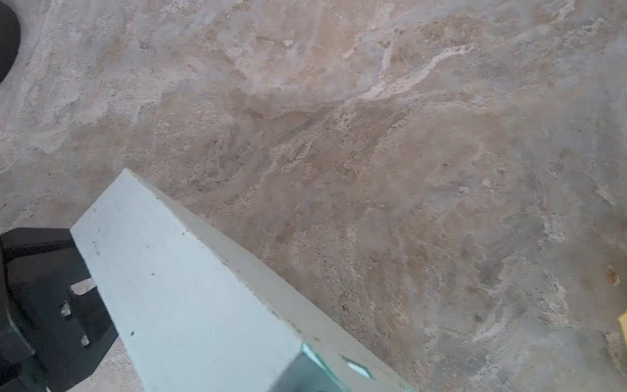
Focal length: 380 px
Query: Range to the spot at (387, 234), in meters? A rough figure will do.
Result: Approximately 0.28m
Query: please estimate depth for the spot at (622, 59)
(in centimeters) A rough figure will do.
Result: Approximately 28cm
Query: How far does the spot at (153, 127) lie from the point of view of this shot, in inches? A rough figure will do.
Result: Approximately 13in
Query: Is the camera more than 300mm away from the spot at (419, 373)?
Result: No
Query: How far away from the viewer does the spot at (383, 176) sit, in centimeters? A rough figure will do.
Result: Approximately 29cm
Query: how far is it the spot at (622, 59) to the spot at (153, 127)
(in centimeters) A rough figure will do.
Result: Approximately 37cm
